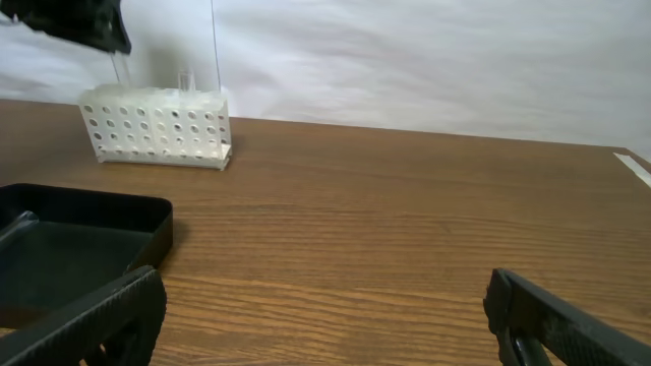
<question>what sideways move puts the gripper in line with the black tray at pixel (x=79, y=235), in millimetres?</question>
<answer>255 millimeters to the left</answer>
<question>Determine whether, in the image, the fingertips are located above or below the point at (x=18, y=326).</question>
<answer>above</answer>
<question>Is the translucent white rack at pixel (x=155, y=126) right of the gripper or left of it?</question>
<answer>left</answer>
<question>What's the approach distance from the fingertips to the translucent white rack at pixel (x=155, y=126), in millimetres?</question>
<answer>347 millimeters</answer>
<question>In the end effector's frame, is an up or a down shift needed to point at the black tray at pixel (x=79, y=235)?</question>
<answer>down</answer>
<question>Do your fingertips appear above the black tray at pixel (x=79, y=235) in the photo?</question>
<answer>no</answer>
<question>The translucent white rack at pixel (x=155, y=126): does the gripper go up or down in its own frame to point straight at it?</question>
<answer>down</answer>
